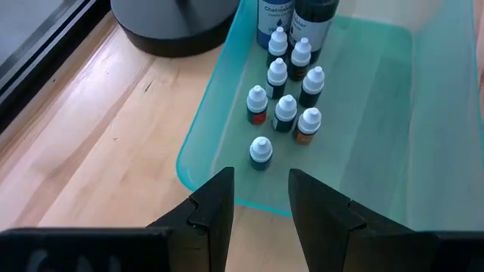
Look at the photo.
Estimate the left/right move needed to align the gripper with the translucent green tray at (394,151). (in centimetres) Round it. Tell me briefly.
Just about 13 centimetres right.
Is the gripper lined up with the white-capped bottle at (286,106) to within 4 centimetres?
yes
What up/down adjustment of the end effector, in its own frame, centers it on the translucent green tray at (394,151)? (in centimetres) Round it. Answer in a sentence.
Shift 3 centimetres down.
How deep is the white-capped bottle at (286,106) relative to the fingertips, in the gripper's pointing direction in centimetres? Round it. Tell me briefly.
10 centimetres.
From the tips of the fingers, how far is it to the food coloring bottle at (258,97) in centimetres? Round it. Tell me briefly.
approx 11 centimetres
